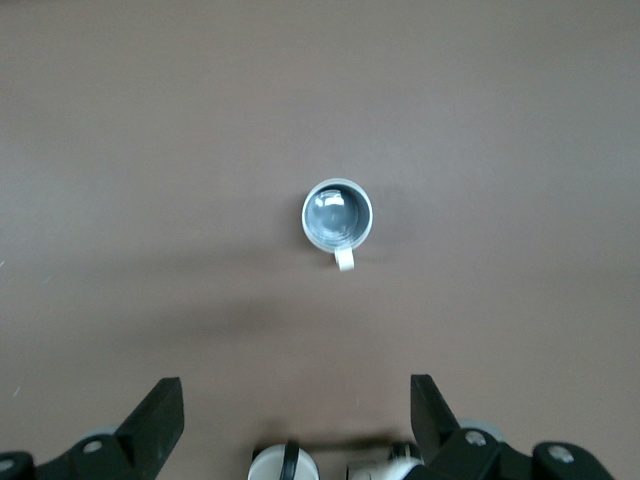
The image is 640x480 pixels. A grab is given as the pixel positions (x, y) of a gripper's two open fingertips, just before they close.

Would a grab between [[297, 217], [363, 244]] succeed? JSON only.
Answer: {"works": true}

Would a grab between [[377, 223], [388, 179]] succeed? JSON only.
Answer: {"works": false, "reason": "slips"}

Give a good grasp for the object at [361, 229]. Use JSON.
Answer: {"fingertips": [[297, 215], [363, 243]]}

